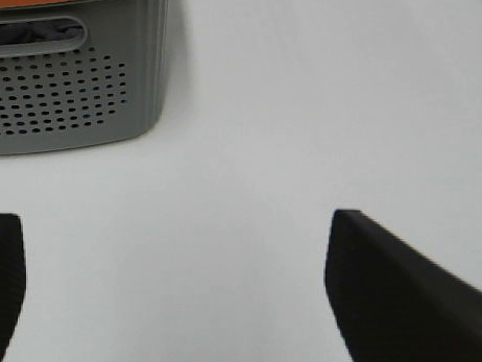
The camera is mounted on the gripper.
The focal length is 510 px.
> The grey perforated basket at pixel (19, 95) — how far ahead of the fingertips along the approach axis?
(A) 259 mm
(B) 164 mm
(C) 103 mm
A
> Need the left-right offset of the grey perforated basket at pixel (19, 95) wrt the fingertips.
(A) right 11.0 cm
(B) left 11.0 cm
B
